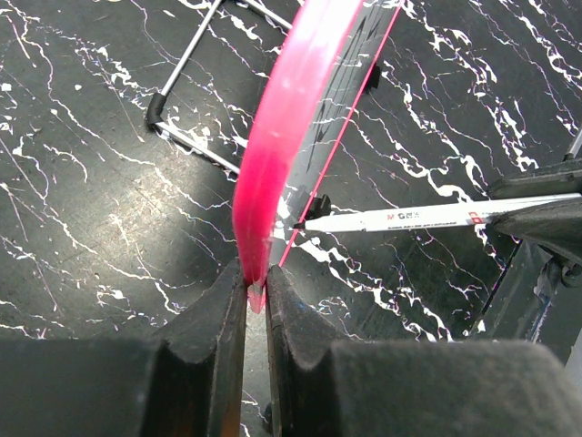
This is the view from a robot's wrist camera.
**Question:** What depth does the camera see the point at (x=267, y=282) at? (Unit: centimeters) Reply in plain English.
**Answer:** The point at (x=267, y=282) lies at roughly 12.3 cm from the camera.

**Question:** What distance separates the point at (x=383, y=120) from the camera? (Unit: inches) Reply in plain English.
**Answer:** The z-distance from the camera to the point at (x=383, y=120) is 15.7 in.

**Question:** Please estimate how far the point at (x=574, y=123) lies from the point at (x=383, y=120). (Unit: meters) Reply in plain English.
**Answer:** The distance of the point at (x=574, y=123) from the point at (x=383, y=120) is about 0.285 m.

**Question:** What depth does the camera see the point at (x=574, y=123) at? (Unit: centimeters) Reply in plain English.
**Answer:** The estimated depth of the point at (x=574, y=123) from the camera is 51.3 cm.

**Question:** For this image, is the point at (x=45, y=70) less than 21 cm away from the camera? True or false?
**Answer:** False.

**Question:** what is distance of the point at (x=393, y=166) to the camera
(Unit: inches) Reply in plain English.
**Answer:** From the viewpoint of this photo, the point at (x=393, y=166) is 15.6 in away.

